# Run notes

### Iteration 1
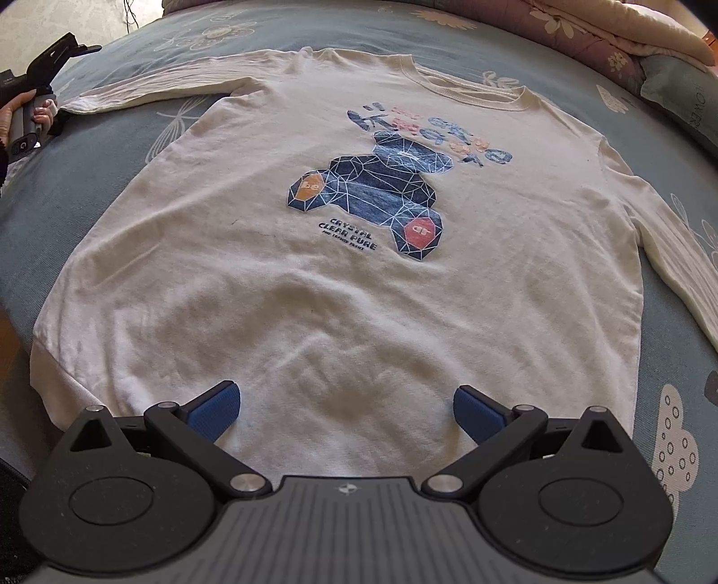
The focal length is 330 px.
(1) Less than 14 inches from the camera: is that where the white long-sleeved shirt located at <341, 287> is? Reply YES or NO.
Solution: YES
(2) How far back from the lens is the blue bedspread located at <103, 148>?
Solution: 11 inches
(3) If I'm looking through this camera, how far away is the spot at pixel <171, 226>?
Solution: 8 inches

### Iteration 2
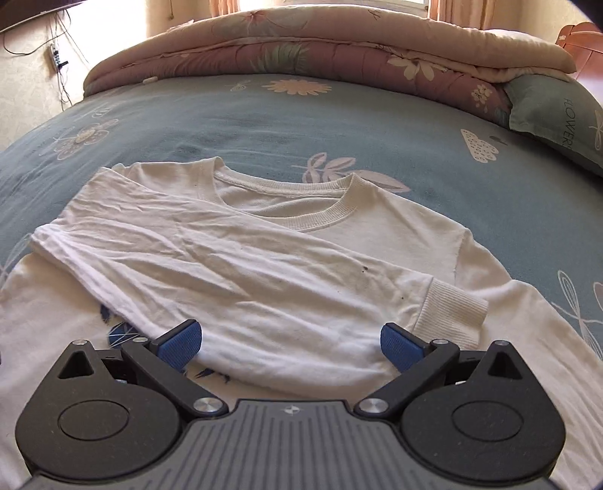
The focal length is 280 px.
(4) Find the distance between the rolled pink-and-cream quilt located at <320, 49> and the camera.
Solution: 23 inches
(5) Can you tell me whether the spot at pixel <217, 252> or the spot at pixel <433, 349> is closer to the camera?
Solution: The spot at pixel <433, 349>

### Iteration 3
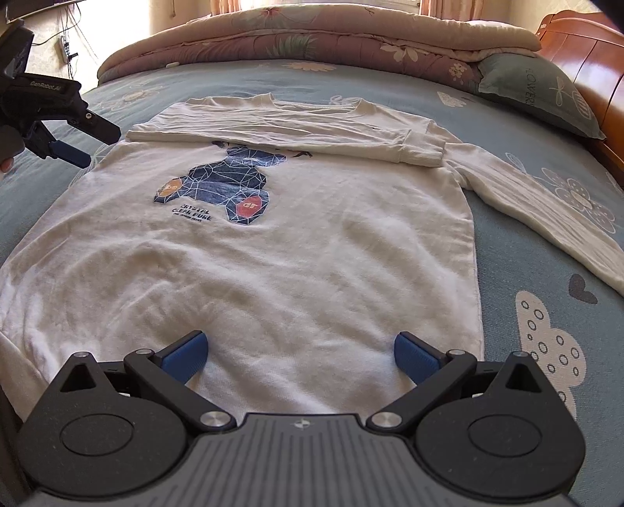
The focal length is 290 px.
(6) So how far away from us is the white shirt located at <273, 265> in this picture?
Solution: 7 inches
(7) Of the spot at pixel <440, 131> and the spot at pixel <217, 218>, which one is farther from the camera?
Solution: The spot at pixel <440, 131>
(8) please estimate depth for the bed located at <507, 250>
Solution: 8 inches
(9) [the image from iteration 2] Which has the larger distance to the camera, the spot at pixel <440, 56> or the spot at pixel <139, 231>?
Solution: The spot at pixel <440, 56>
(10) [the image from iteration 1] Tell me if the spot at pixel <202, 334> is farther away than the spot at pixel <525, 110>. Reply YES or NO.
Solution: NO
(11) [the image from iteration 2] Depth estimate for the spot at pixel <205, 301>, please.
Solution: 7 inches
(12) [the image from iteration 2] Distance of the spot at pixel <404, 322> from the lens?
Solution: 6 inches
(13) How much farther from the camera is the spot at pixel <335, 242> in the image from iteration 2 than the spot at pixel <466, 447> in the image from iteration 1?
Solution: 3 inches
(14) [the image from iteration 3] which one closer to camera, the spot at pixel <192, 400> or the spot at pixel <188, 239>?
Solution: The spot at pixel <192, 400>
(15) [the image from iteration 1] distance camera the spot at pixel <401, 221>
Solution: 8 inches
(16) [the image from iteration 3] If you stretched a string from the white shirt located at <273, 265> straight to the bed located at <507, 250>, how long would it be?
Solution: 7 inches
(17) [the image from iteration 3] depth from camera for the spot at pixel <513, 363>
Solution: 3 inches
